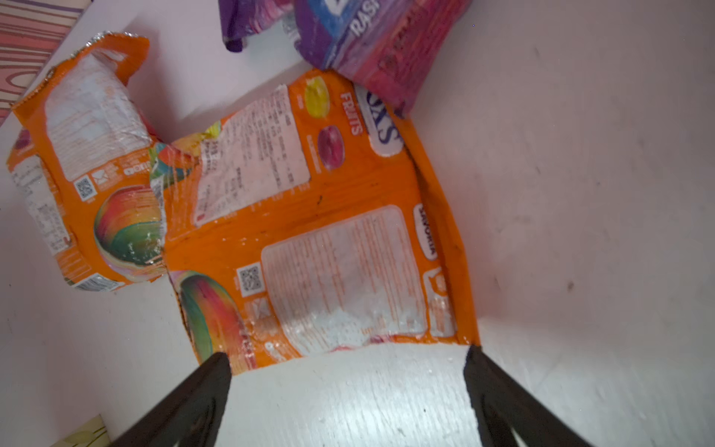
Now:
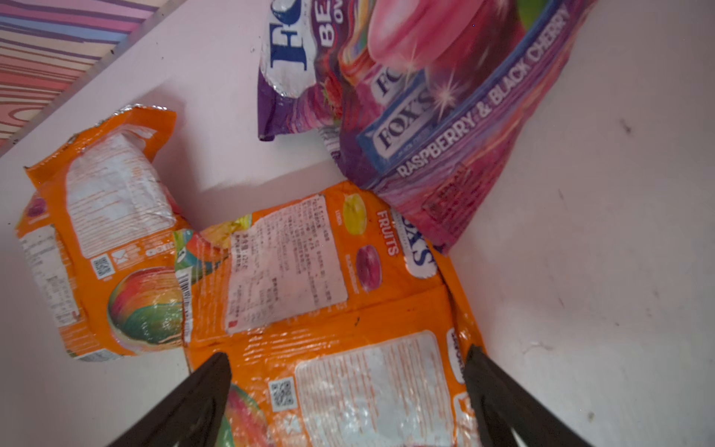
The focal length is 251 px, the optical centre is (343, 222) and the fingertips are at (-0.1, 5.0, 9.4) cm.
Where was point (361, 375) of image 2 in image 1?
[326, 255]
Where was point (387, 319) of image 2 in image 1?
[351, 196]
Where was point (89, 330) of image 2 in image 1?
[81, 254]
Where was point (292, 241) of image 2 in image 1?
[255, 132]
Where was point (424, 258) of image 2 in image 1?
[389, 135]
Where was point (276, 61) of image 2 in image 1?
out of view
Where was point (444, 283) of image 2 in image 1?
[410, 158]
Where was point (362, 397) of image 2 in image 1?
[328, 277]
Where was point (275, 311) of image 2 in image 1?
[239, 198]
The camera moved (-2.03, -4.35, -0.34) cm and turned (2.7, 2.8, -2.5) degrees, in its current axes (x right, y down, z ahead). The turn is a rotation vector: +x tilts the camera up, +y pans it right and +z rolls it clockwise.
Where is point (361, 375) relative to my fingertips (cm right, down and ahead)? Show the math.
Same point in image 1: (326, 255)
Lens distortion: small
Corrected for the turn = (326, 255) rotated by (-2.7, -2.8, 2.5) degrees = (312, 266)
Shift in y = 266 − 375 = -109 px
Pixels from centre = 266 − 222 = 44 px
Depth = (focal length × move down − pixels from centre × move ahead) / shift = (251 × (-4.35) − 44 × (-0.34)) / (-109) = (-1091.85 − (-14.96)) / (-109) = -1076.89 / (-109) = 9.9 cm
Right of the camera ≈ 0.7 cm
Down from the camera ≈ 5.7 cm
From the fingertips = (right, down, depth) − fingertips = (0.7, 5.7, 9.9) − (-0.1, 5.0, 9.4) = (0.8, 0.7, 0.5) cm
Would the fingertips close on that exact spot? yes
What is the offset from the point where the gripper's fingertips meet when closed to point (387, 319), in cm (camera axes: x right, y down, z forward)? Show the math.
Same point in image 1: (351, 196)
Lens distortion: small
Corrected for the turn = (351, 196) rotated by (-2.7, -2.8, 2.5) degrees = (340, 208)
Shift in y = 208 − 319 = -111 px
Pixels from centre = 208 − 222 = -14 px
Depth = (focal length × move down − pixels from centre × move ahead) / shift = (251 × (-4.35) − (-14) × (-0.34)) / (-111) = (-1091.85 − 4.76) / (-111) = -1096.61 / (-111) = 9.9 cm
Right of the camera ≈ 1.7 cm
Down from the camera ≈ 3.6 cm
From the fingertips = (right, down, depth) − fingertips = (1.7, 3.6, 9.9) − (-0.1, 5.0, 9.4) = (1.8, -1.4, 0.5) cm
Would the fingertips close on that exact spot? maybe
